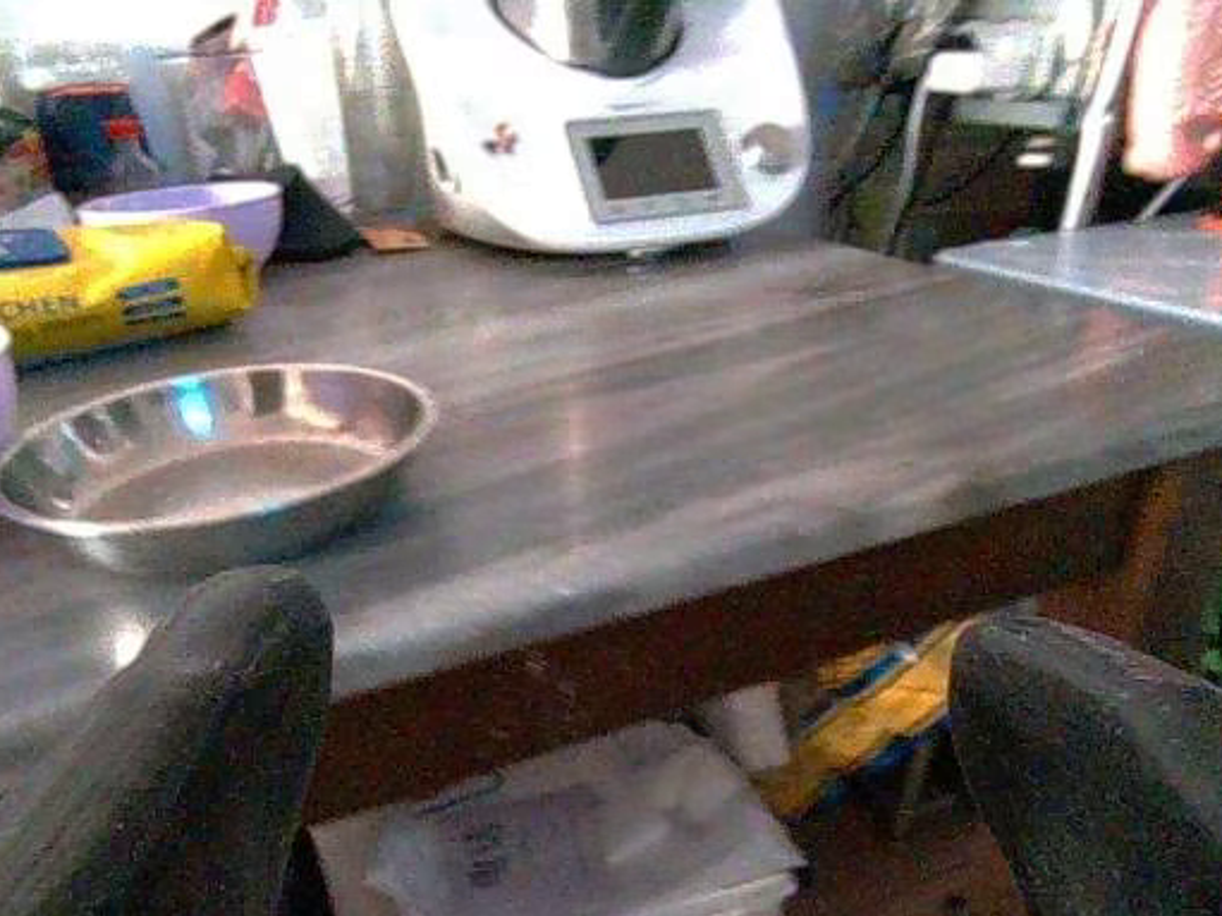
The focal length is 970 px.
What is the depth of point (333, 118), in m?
0.784
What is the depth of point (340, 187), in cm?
80.6
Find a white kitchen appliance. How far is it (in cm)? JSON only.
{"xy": [608, 125], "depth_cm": 68.9}
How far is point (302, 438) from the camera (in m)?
0.388
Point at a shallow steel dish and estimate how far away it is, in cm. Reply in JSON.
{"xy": [221, 467], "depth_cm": 37.2}
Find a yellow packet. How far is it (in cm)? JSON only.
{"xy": [151, 281], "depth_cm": 52.9}
